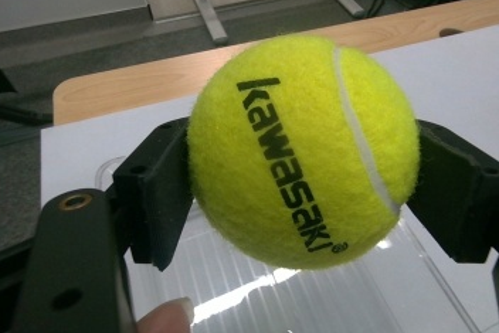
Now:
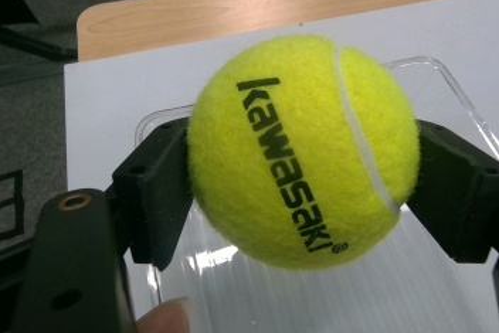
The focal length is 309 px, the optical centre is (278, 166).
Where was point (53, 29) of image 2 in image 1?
[30, 96]
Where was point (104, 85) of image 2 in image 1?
[75, 144]
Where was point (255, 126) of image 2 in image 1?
moved
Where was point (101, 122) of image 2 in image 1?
[72, 174]
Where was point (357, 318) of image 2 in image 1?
[287, 315]
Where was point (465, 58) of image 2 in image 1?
hidden
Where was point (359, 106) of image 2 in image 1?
moved
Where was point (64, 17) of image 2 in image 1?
[41, 85]
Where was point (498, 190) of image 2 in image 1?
on the gripper
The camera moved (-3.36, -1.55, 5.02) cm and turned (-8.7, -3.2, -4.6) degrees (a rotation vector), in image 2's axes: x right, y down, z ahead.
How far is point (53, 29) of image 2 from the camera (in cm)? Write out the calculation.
Same point in image 1: (30, 96)
Lens distortion: small
Without the rotation = (30, 96) rotated by (8.7, 3.2, 4.6) degrees = (54, 29)
Parallax in x = 54 - 53 = 1 px, too small to triangulate
Depth by eye ≈ 127.2 cm
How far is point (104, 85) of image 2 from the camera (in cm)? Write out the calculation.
Same point in image 1: (75, 144)
Lens distortion: small
Without the rotation = (75, 144) rotated by (8.7, 3.2, 4.6) degrees = (98, 82)
Parallax in x = 98 - 104 = -6 px, too small to triangulate
Depth by eye ≈ 24.8 cm
